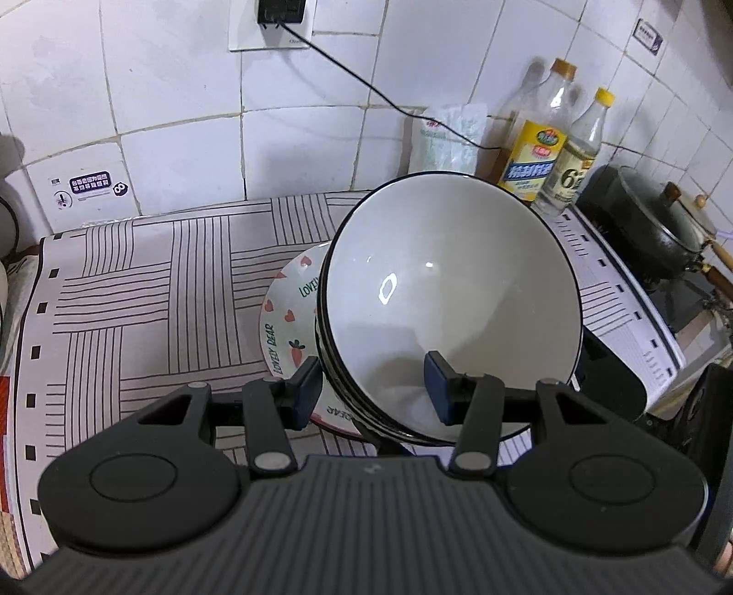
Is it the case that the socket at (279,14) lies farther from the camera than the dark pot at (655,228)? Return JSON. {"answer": false}
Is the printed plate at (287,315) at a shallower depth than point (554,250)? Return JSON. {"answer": false}
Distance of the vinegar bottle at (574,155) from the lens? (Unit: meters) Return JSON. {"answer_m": 0.448}
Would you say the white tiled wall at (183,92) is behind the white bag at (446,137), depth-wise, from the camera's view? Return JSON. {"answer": false}
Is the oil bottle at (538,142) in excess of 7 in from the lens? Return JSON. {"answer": true}
